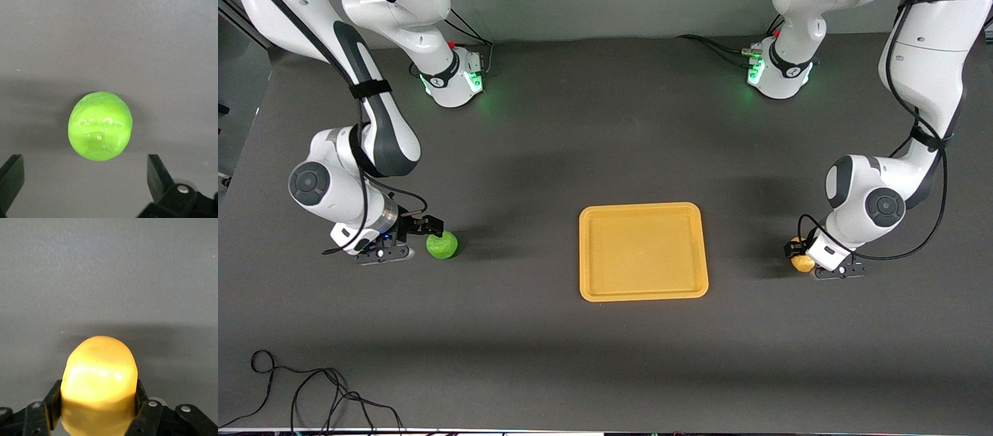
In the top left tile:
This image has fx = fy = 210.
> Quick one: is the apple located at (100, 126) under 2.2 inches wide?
no
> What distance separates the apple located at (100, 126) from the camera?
9.0 inches
